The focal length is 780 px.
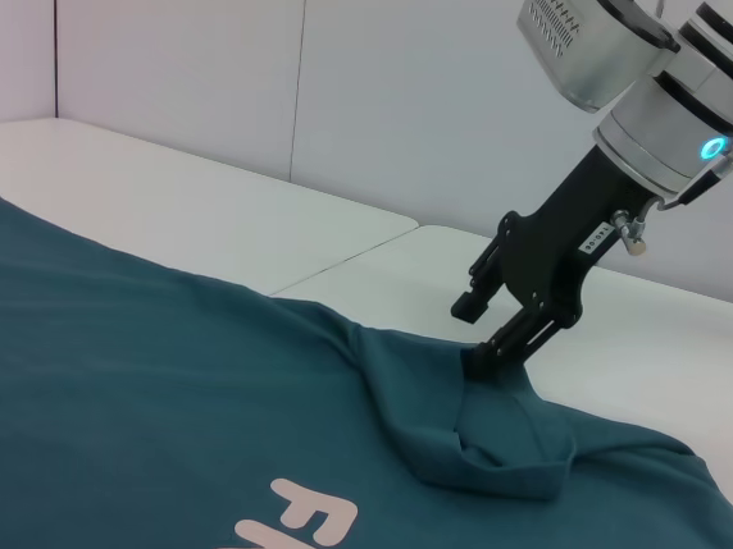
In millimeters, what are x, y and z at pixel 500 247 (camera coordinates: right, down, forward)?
(88, -18, 512)

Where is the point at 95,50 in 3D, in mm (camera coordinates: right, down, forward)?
(-365, -303, 1066)

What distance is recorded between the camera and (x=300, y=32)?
914 millimetres

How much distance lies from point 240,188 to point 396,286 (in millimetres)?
307

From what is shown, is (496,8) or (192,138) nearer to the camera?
(496,8)

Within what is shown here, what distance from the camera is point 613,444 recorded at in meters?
0.449

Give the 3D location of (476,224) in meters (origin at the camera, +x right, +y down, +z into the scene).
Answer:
(0.123, -0.056, 0.876)

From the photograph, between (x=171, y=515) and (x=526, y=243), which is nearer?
(x=171, y=515)

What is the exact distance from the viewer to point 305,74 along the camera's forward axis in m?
0.925

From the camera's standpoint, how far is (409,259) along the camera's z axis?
76.1 centimetres

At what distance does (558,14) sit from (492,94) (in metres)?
0.430

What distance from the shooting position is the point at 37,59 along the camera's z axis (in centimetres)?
106.7

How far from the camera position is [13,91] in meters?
1.047

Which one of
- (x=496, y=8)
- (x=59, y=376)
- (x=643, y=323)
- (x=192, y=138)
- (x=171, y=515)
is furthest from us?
(x=192, y=138)

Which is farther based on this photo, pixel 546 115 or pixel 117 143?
pixel 117 143

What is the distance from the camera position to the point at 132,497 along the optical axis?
1.227 ft

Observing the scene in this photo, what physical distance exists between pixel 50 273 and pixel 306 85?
0.431 metres

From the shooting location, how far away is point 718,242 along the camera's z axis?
0.763 m

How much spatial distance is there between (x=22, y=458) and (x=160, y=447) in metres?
0.066

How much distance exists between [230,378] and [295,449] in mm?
83

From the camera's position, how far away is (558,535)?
1.265 feet

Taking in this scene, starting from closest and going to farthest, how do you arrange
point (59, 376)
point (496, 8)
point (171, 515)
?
point (171, 515) → point (59, 376) → point (496, 8)

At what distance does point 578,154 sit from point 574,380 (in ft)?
1.049
